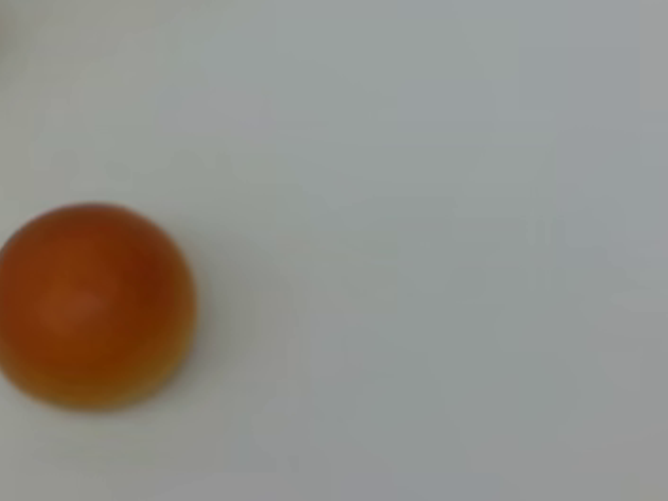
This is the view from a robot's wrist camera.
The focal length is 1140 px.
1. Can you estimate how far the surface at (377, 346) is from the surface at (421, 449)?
Approximately 36 mm
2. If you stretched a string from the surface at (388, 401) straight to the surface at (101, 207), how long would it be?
Approximately 110 mm
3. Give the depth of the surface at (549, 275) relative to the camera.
Approximately 392 mm
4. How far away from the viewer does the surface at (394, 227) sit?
Approximately 397 mm
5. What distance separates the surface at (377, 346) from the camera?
Approximately 375 mm
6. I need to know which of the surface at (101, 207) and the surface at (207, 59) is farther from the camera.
The surface at (207, 59)
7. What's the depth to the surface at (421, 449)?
Approximately 360 mm
